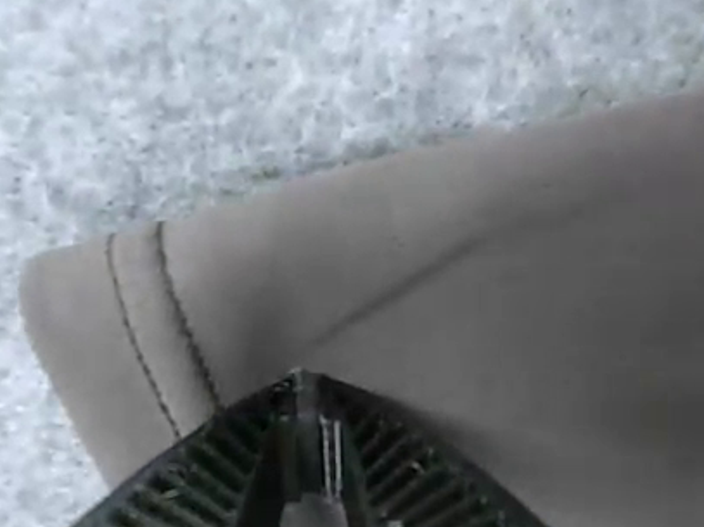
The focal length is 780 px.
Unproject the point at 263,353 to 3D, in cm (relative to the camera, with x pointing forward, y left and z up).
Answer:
(11.4, 1.3, -1.3)

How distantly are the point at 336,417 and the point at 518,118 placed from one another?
0.155 feet

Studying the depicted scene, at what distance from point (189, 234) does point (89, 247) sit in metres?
0.01

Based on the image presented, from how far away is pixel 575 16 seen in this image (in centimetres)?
9.7

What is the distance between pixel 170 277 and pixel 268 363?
1.9 centimetres

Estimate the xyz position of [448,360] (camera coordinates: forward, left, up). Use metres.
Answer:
(0.112, -0.014, -0.014)

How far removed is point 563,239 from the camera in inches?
4.12

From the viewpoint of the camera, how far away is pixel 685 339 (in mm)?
109

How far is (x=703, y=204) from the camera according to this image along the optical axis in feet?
0.33

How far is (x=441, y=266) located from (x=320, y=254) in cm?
1.7

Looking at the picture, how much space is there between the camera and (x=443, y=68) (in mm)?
99

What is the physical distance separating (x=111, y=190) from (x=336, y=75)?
0.111ft

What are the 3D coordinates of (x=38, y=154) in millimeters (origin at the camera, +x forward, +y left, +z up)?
(103, 41, 14)

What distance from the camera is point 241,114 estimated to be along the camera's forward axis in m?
0.10

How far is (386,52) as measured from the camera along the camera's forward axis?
98mm

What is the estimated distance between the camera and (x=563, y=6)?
9.6 centimetres

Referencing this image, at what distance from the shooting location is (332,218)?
105mm

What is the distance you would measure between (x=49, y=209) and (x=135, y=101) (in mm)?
19
